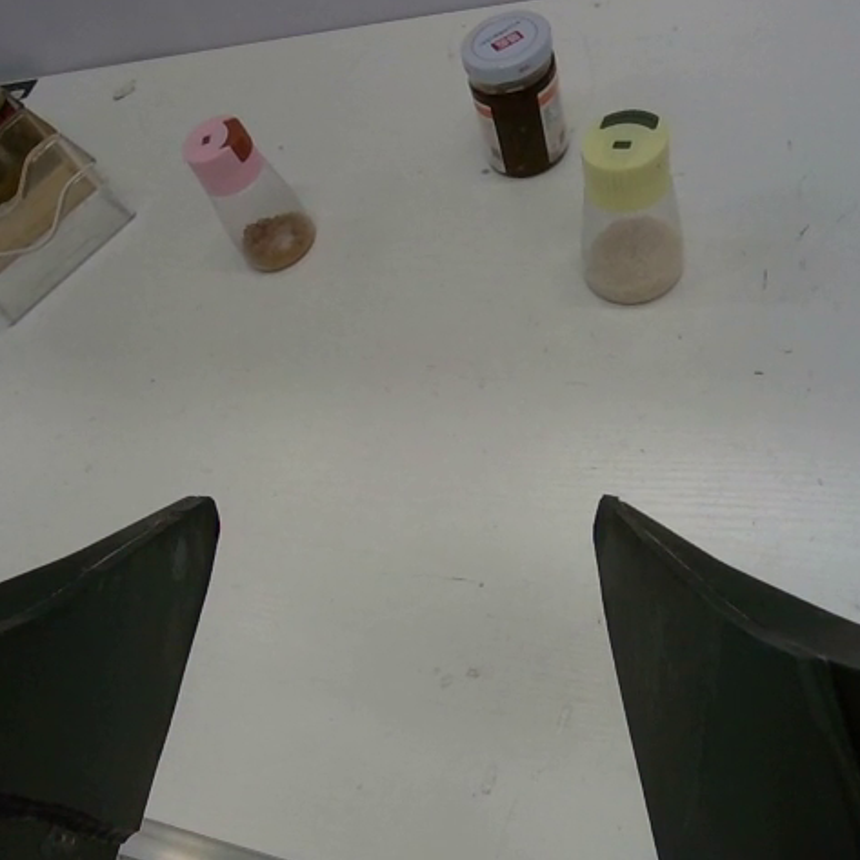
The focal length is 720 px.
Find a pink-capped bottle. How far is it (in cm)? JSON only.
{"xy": [255, 191], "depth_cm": 51.2}
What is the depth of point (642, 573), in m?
0.119
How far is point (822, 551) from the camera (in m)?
0.355
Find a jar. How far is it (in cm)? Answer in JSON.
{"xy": [513, 95], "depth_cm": 47.8}
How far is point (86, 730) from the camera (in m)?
0.096
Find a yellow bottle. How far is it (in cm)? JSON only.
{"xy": [631, 210], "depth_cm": 39.4}
